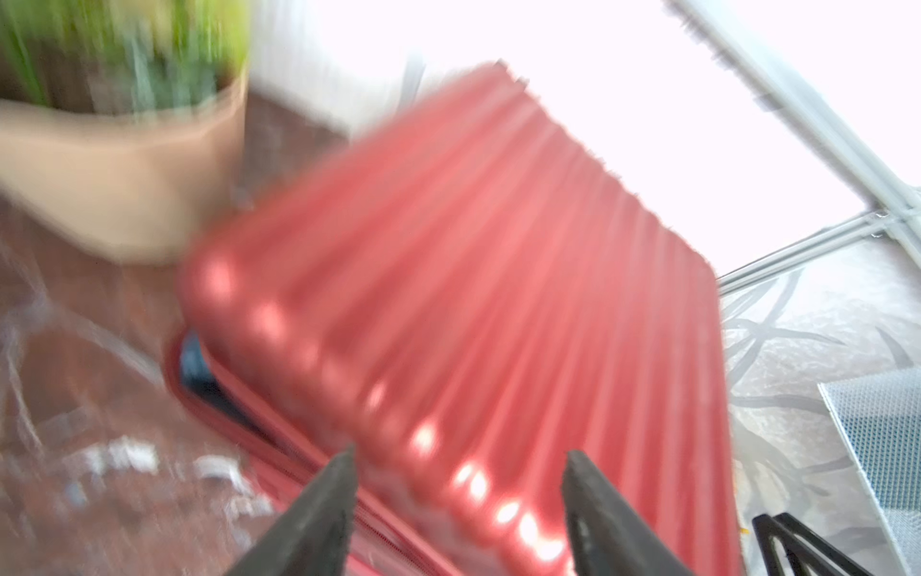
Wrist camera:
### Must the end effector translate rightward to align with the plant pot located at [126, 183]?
No

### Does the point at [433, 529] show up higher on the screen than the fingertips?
No.

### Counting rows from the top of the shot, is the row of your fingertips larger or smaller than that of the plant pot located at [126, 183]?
Larger.

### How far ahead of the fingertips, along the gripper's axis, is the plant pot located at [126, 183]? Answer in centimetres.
17.8 centimetres forward.

